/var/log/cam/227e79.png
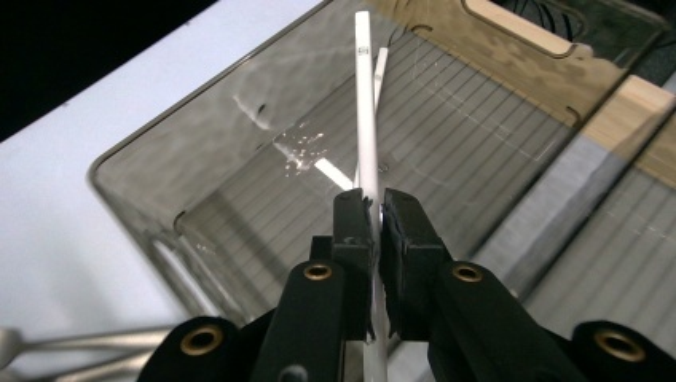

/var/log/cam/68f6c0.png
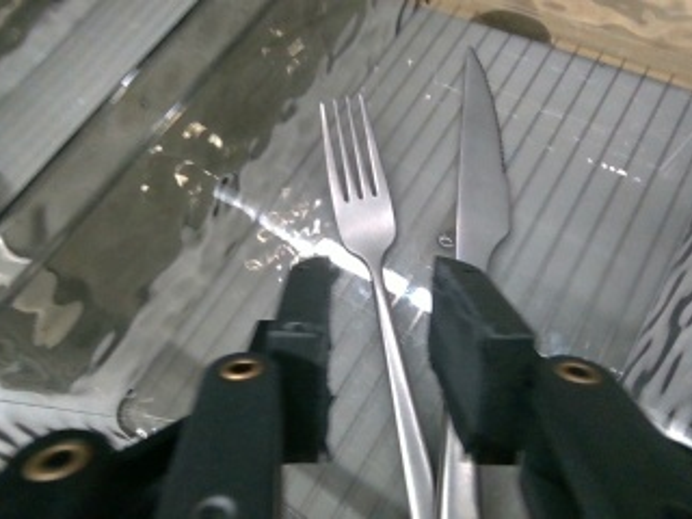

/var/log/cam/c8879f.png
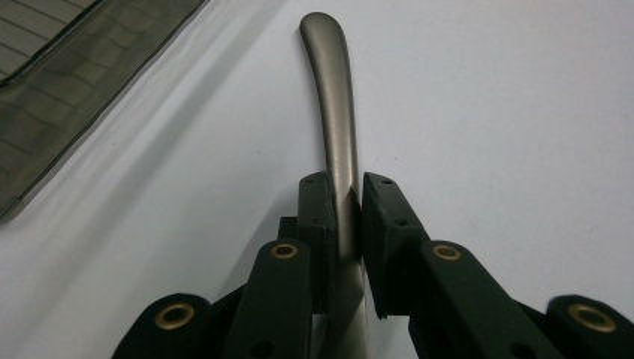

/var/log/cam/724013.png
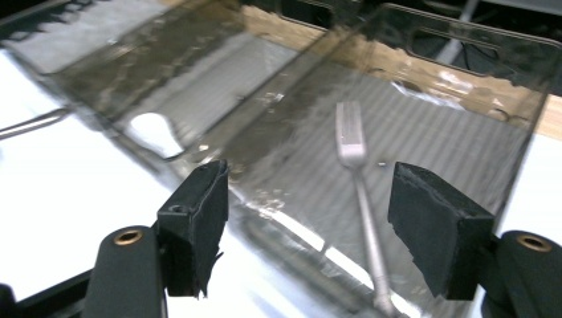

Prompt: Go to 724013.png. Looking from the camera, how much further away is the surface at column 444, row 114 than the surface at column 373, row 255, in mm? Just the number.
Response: 81

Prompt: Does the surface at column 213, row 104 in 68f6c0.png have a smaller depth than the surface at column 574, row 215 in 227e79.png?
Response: yes

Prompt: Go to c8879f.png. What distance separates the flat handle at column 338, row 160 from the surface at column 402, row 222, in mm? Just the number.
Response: 37

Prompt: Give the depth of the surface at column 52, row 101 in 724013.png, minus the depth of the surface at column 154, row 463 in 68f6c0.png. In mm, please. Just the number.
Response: 296

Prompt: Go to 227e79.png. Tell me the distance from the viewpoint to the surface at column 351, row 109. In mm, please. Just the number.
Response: 260

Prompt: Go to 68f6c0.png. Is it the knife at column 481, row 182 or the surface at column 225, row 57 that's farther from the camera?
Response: knife at column 481, row 182

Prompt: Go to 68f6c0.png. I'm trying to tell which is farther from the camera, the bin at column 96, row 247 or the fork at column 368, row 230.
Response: fork

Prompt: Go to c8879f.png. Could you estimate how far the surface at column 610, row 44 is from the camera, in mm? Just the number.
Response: 150

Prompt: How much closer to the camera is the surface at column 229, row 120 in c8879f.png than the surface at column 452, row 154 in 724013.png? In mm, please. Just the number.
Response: 132

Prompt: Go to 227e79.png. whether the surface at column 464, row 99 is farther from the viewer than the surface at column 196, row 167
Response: yes

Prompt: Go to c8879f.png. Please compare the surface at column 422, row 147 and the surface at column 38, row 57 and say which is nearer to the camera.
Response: surface at column 38, row 57

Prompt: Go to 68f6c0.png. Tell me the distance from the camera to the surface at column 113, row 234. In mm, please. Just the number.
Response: 150

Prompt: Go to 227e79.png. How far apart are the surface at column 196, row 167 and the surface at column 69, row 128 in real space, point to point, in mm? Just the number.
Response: 150

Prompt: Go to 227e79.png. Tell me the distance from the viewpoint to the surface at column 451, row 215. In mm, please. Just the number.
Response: 219

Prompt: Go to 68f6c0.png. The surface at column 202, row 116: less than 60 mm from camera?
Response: no

